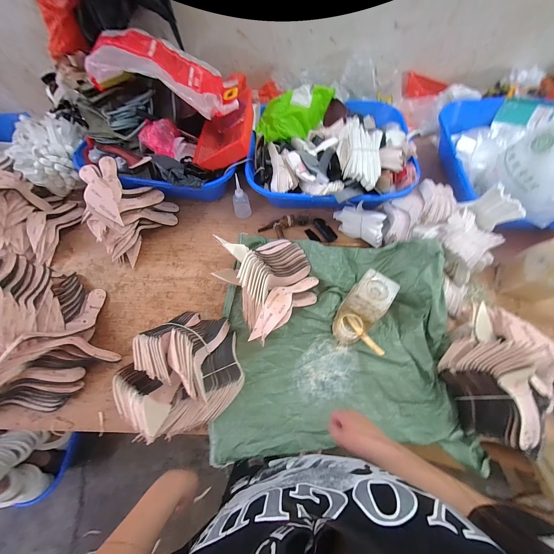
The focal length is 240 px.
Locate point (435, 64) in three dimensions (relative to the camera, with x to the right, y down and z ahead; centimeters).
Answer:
(71.6, -95.9, 107.1)

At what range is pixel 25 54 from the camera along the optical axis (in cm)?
91.6

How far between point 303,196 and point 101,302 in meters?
0.74

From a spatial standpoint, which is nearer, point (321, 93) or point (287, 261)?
point (287, 261)

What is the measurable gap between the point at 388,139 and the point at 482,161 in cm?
31.4

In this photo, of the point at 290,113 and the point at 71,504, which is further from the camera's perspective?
the point at 71,504

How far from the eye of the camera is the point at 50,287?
66.5cm

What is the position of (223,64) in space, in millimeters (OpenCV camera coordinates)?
(-242, -968, 1079)

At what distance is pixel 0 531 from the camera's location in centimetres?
99.5

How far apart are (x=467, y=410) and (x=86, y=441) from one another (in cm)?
157.7

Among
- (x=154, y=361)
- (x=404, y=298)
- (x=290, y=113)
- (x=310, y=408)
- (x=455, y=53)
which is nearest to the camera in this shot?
(x=154, y=361)

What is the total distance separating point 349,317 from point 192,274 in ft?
1.80

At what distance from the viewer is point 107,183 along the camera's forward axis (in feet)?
2.33

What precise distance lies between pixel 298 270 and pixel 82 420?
72.5cm

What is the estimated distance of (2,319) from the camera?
567mm

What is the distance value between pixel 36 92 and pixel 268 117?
1.03 metres

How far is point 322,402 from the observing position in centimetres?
64.1

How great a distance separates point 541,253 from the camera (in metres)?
0.68

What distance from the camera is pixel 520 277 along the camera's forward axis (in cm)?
72.7

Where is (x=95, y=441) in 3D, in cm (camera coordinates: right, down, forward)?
(-88.9, 80.5, 116.6)

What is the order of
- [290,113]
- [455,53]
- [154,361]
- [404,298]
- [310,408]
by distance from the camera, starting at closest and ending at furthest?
[154,361] < [310,408] < [404,298] < [290,113] < [455,53]

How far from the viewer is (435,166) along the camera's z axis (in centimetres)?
108.7

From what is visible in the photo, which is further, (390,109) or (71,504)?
(71,504)
